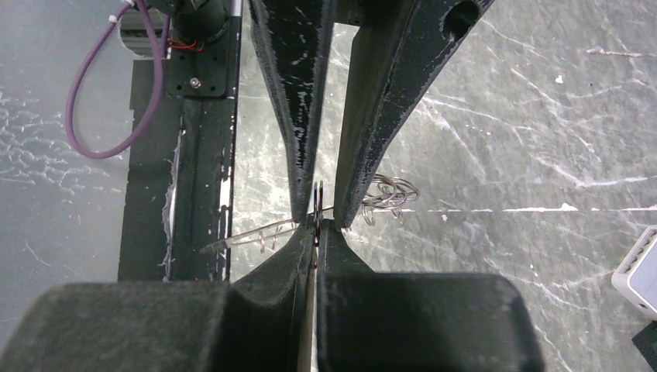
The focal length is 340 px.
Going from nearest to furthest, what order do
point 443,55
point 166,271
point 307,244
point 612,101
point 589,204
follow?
1. point 443,55
2. point 307,244
3. point 166,271
4. point 589,204
5. point 612,101

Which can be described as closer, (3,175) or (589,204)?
(3,175)

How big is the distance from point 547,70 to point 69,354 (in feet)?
1.848

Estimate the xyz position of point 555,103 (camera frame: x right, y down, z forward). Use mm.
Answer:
(300, -110, 452)

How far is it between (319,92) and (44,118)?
18.11 inches

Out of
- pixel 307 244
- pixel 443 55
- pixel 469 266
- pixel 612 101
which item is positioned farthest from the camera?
pixel 612 101

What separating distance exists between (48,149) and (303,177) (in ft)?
1.407

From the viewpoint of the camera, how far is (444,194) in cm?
41.7

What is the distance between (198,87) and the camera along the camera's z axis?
16.13 inches

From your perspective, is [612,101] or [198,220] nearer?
[198,220]

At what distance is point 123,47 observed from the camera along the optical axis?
41.7cm

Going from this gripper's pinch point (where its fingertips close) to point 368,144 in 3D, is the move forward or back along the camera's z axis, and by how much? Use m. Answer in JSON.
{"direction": "back", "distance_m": 0.047}

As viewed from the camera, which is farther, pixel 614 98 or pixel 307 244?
pixel 614 98

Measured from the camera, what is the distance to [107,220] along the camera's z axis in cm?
37.7

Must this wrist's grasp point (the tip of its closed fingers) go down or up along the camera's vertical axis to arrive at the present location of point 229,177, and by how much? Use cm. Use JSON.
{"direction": "up", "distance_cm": 2.6}

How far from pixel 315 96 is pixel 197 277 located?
34.6 cm

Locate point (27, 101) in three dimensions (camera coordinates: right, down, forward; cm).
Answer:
(-36.6, -9.9, 39.7)

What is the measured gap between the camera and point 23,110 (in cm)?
39.4

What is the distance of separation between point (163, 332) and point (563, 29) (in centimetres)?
61.0

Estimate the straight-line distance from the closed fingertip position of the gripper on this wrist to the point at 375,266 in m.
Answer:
0.262

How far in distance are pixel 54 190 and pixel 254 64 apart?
0.275 metres

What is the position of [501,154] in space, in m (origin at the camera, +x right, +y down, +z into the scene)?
(0.216, -0.038, 0.432)

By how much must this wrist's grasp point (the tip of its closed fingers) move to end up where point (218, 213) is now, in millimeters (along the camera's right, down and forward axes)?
(-130, 15, 243)

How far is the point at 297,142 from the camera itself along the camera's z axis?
99 millimetres

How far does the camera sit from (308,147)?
0.332 ft

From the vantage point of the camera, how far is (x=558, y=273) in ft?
1.341

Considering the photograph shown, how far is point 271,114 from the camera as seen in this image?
1.379 ft
